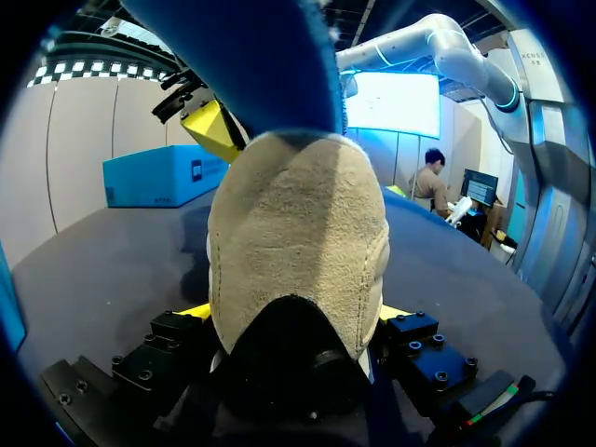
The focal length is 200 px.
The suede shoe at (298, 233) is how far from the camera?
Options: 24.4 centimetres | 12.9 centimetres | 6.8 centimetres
6.8 centimetres

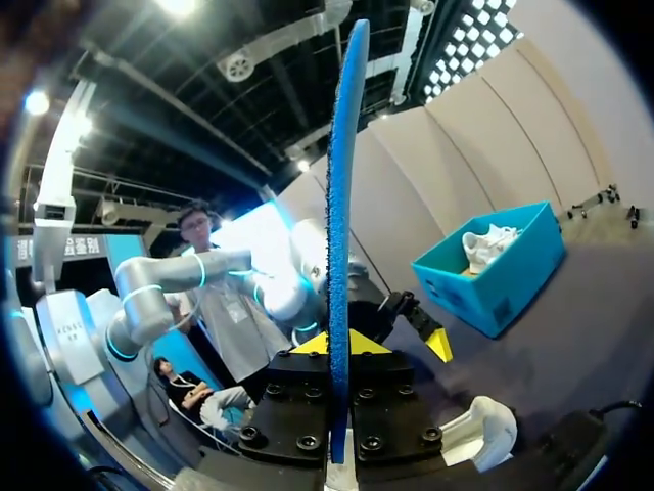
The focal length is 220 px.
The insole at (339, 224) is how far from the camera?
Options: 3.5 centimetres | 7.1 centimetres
7.1 centimetres

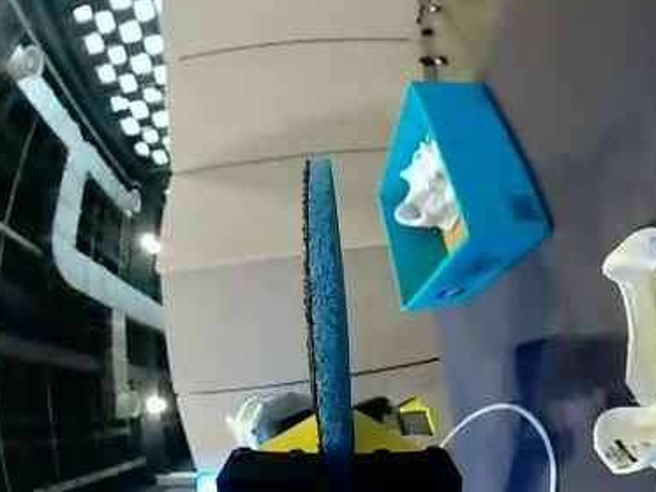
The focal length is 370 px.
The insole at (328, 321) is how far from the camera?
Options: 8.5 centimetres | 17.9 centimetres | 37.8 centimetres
8.5 centimetres

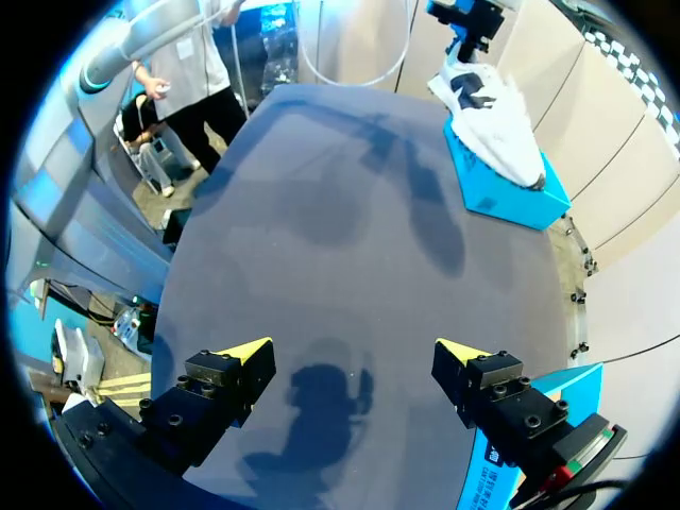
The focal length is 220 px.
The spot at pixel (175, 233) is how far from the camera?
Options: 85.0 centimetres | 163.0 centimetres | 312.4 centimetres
85.0 centimetres

